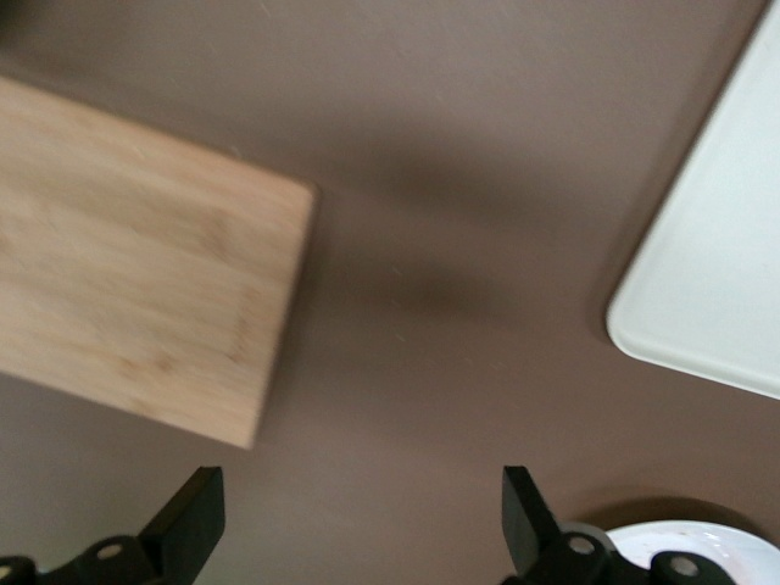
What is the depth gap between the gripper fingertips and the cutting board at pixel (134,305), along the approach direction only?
That'd be 0.194 m.

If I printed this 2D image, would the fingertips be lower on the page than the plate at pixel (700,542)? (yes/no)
No.

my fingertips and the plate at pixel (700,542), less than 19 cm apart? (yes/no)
No

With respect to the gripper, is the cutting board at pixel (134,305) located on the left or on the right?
Left!

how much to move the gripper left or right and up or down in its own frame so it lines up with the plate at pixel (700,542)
The alignment correction needed for the plate at pixel (700,542) in the gripper's own frame is 0.274 m to the right and 0.170 m down.

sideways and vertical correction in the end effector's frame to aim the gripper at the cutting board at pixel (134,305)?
It's 0.186 m to the left and 0.040 m up.

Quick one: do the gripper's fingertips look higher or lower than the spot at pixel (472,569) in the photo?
In the photo, the gripper's fingertips appear higher than the spot at pixel (472,569).

